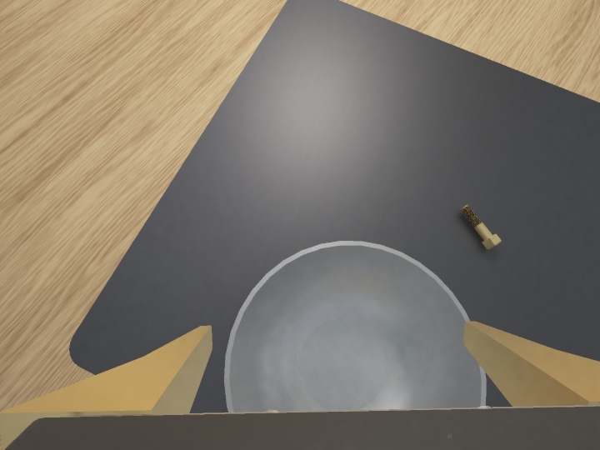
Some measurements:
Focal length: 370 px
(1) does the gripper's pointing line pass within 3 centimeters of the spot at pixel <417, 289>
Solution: No
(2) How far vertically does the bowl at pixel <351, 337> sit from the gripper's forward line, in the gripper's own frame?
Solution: Down 7.3 centimeters
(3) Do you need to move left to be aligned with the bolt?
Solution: No
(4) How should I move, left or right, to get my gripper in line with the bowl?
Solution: Right
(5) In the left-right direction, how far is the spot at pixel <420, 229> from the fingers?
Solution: Right 9.2 centimeters
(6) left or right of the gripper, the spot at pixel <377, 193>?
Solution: Right
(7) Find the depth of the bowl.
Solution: 27.3 centimeters
